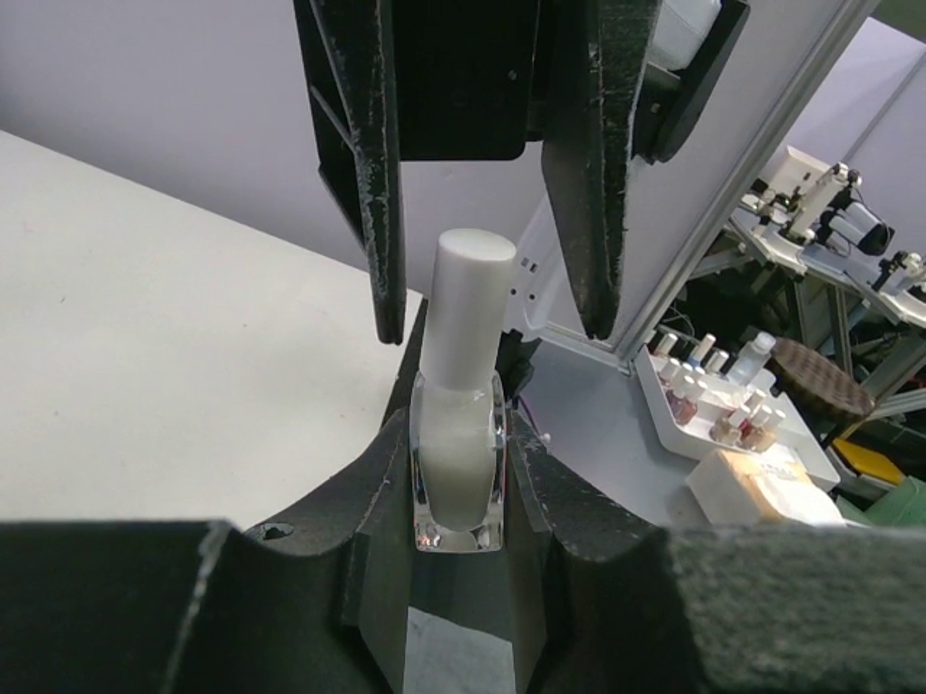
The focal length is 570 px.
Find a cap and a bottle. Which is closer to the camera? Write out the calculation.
Cap: at (473, 260), depth ≈ 10.8 cm
Bottle: at (754, 354), depth ≈ 89.4 cm
Compare the depths: 10.8 < 89.4
Answer: cap
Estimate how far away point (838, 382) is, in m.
1.615
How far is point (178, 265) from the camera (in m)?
0.683
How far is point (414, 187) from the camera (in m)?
0.806
